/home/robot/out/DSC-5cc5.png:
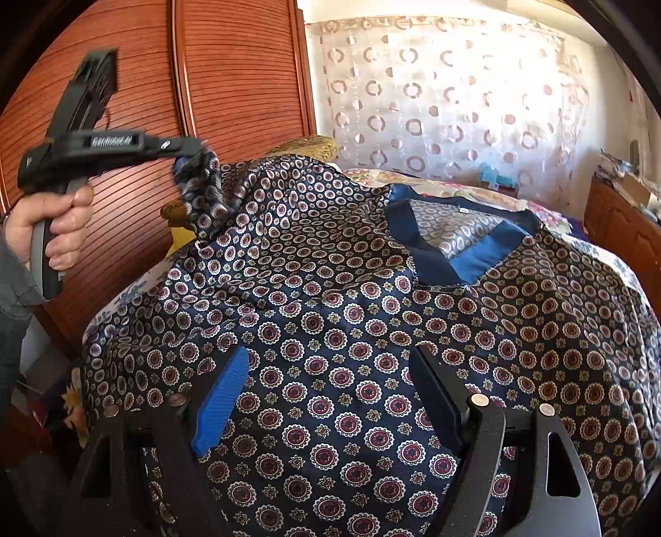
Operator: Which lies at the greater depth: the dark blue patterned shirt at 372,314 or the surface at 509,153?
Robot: the surface at 509,153
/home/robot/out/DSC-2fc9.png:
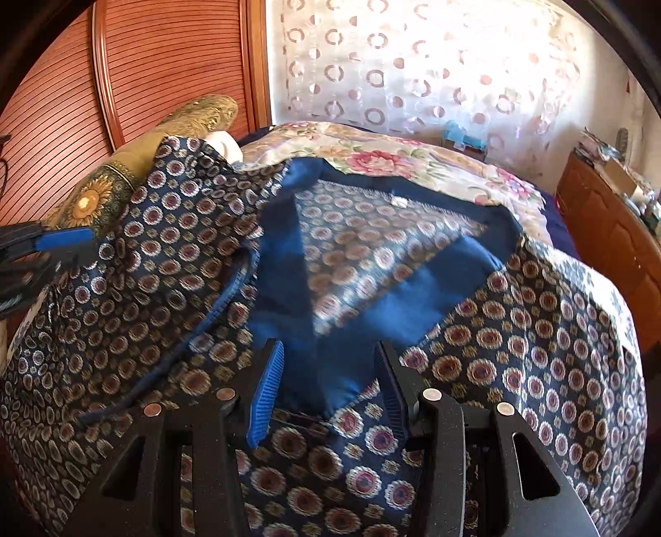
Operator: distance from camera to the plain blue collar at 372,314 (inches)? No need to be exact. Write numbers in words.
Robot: six inches
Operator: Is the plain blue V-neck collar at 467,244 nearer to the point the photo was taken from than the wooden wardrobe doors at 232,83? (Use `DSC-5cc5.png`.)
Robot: yes
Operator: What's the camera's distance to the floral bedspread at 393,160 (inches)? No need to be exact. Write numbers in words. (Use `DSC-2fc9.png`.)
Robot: thirty-six inches
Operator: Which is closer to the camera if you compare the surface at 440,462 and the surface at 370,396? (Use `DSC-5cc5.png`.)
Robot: the surface at 440,462
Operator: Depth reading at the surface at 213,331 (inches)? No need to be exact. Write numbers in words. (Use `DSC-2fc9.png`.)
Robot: six inches
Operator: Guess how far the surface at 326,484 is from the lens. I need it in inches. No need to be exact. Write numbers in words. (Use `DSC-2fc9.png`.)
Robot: three inches
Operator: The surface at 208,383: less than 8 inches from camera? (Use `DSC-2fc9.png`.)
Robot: yes
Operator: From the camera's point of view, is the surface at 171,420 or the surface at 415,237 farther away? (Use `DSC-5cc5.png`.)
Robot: the surface at 415,237
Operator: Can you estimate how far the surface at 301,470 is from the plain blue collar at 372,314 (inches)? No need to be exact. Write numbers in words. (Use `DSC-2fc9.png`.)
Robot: four inches
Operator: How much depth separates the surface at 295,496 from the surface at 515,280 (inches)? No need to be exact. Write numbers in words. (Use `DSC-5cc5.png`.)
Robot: four inches
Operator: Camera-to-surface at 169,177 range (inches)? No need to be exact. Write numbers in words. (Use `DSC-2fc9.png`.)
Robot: seven inches
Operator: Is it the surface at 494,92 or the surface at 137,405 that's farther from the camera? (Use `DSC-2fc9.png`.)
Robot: the surface at 494,92
